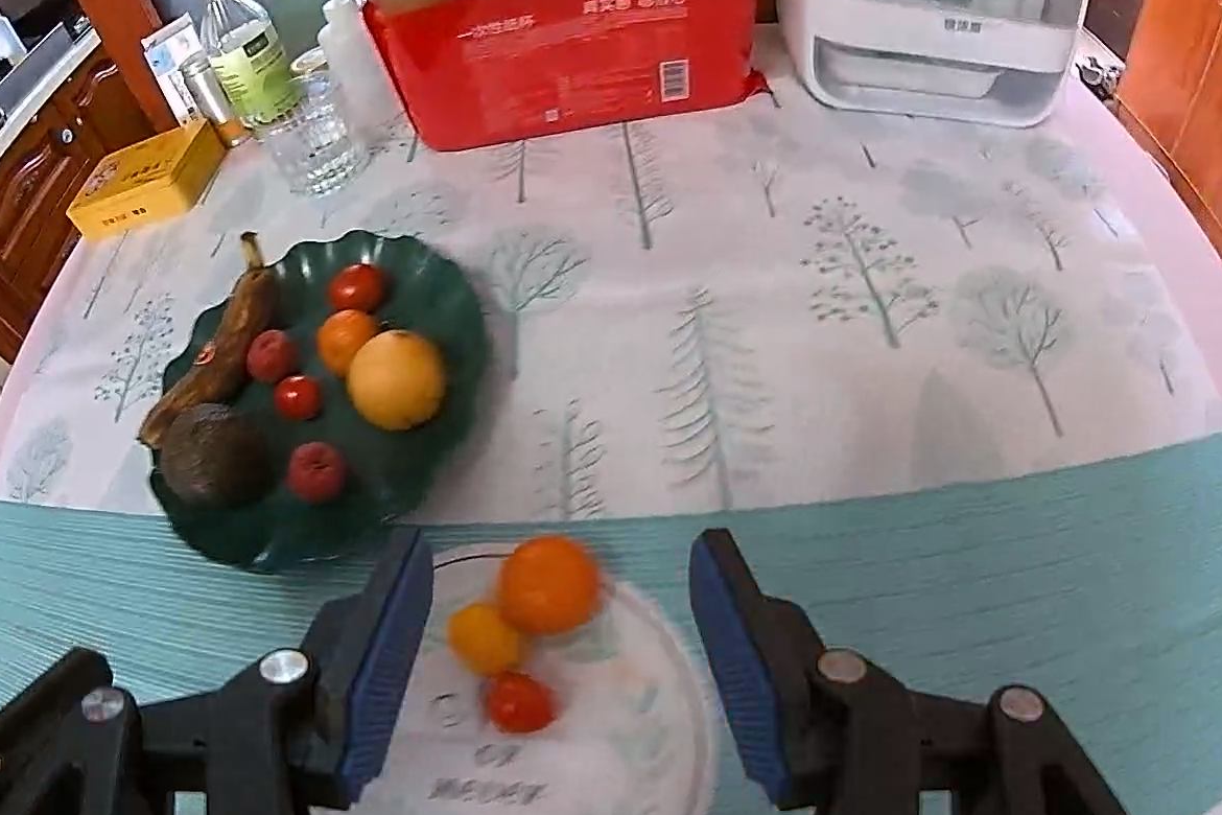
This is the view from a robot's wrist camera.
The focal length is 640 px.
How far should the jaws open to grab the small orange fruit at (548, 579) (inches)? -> 1.8
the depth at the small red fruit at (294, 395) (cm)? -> 35.2
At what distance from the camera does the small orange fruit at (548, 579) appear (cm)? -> 26.5
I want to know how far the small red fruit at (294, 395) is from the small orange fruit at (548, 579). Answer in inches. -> 7.5
